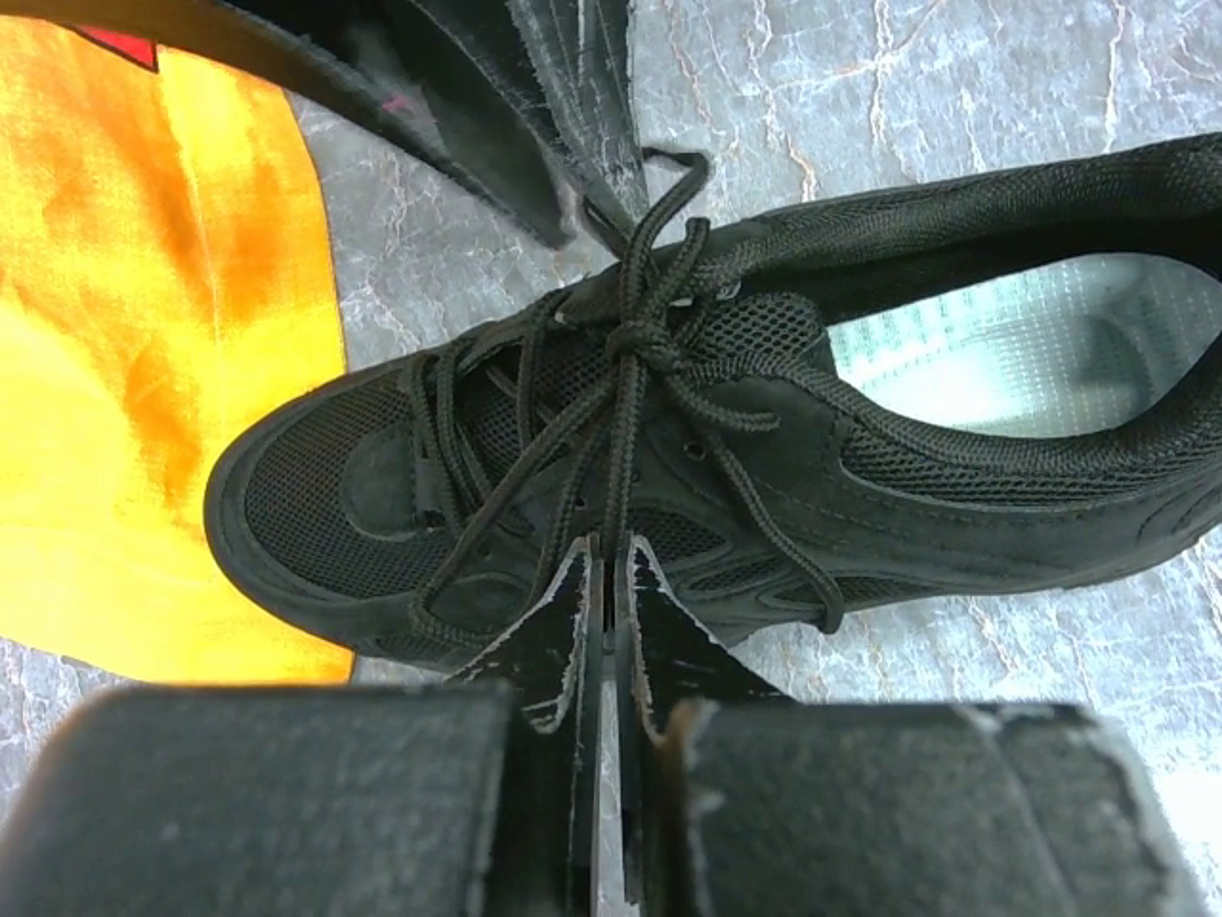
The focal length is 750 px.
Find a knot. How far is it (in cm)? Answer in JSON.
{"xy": [642, 339], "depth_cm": 12.0}
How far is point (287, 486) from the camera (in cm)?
19.5
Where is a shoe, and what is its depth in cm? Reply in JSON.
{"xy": [948, 386], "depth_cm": 18.3}
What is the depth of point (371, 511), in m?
0.18
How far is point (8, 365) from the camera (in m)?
0.23
